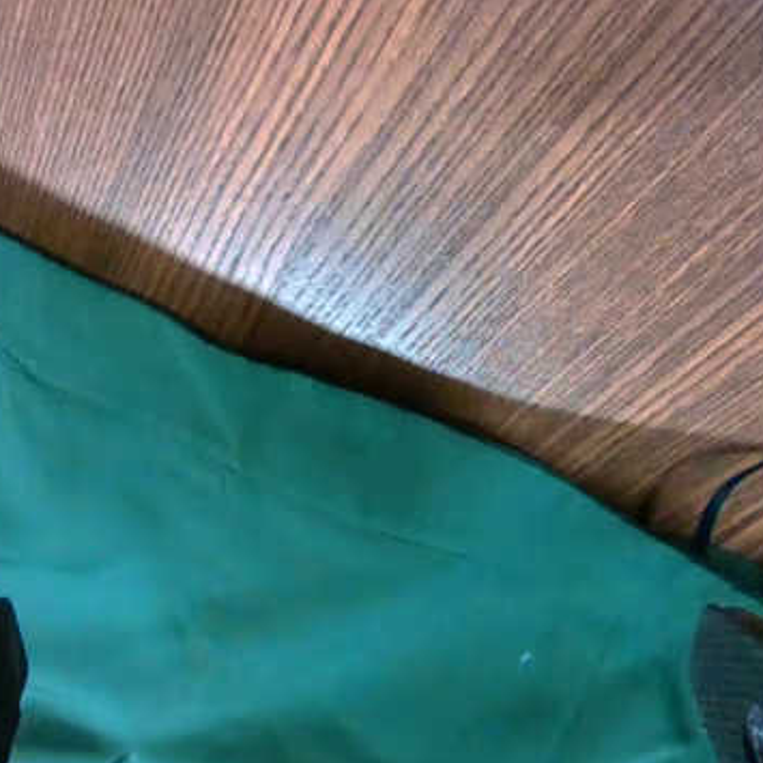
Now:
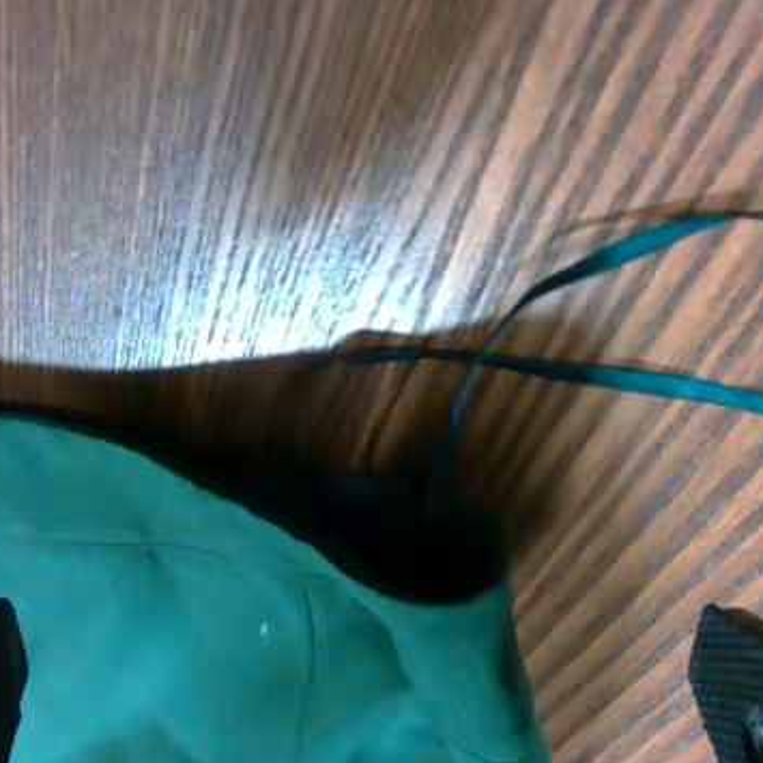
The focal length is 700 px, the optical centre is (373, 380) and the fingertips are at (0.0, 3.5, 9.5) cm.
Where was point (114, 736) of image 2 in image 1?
[277, 719]
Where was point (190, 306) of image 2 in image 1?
[648, 374]
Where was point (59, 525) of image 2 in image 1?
[382, 515]
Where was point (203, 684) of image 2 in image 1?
[416, 691]
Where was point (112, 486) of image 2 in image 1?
[482, 501]
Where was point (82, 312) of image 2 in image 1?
[534, 345]
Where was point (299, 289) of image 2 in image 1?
out of view
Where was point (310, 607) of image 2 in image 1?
[607, 650]
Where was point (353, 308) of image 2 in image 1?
out of view
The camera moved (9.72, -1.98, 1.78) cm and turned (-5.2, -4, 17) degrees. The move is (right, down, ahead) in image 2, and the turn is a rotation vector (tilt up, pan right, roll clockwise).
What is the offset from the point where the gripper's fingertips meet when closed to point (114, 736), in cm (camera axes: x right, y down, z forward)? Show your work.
In image 1: (277, 719)
Lens distortion: small
With the camera's turn undone = (277, 719) rotated by (5.2, 4, -17) degrees = (418, 649)
Shift in x = 418 - 114 = 304 px
Pixels from centre = 418 - 373 = 45 px
Depth = (focal length · move right - pixels from centre · move ahead) / shift = (700 · 9.72 - 45 · 1.78) / 304 = (6804 - 80.1) / 304 = 6723.9 / 304 = 22.1 cm
Right of the camera ≈ -8.2 cm
Down from the camera ≈ 11.4 cm
Offset = (right, down, depth) - fingertips = (-8.2, 11.4, 22.1) - (0.0, 3.5, 9.5) = (-8.2, 7.9, 12.6) cm
Between the fingers? no
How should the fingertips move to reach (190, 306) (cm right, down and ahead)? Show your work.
In image 1: (648, 374)
Lens distortion: small
With the camera's turn undone = (648, 374) rotated by (5.2, 4, -17) degrees = (685, 219)
Shift in x = 685 - 190 = 495 px
Pixels from centre = 685 - 373 = 312 px
Depth = (focal length · move right - pixels from centre · move ahead) / shift = (700 · 9.72 - 312 · 1.78) / 495 = (6804 - 555.36) / 495 = 6248.64 / 495 = 12.6 cm
Right of the camera = (x - centre x) · depth / focal length = (190 - 373) · 12.6 / 700 = -3.3 cm
Down from the camera = (y - centre y) · depth / focal length = (306 - 380) · 12.6 / 700 = -1.3 cm
Offset = (right, down, depth) - fingertips = (-3.3, -1.3, 12.6) - (0.0, 3.5, 9.5) = (-3.3, -4.8, 3.1) cm
Between the fingers? no
